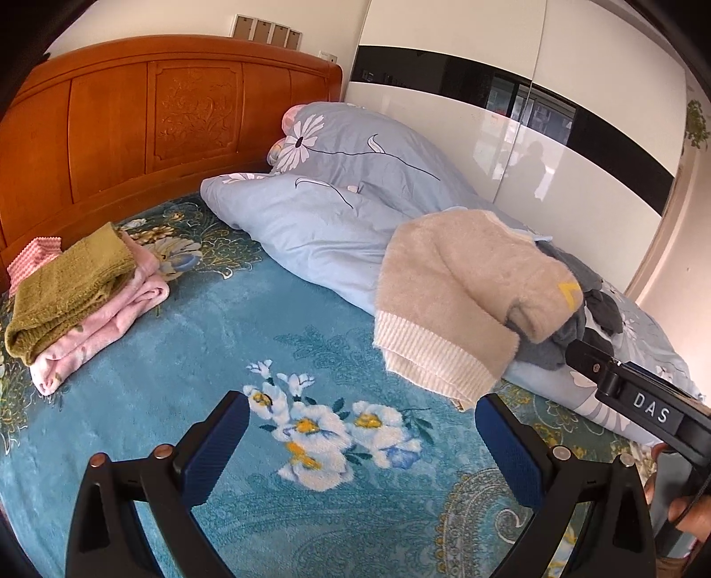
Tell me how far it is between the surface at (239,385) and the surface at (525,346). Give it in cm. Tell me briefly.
The distance separating the surface at (239,385) and the surface at (525,346) is roughly 42.6 centimetres.
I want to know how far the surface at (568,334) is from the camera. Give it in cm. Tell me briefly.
The distance from the camera to the surface at (568,334) is 36.3 centimetres.
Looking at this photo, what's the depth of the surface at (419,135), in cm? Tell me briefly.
The distance from the camera to the surface at (419,135) is 79.6 centimetres.
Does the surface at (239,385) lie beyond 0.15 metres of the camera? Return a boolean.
true
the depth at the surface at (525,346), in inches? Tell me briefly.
Along the camera's viewing axis, the surface at (525,346) is 14.9 inches out.
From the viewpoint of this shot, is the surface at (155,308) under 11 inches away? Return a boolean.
false
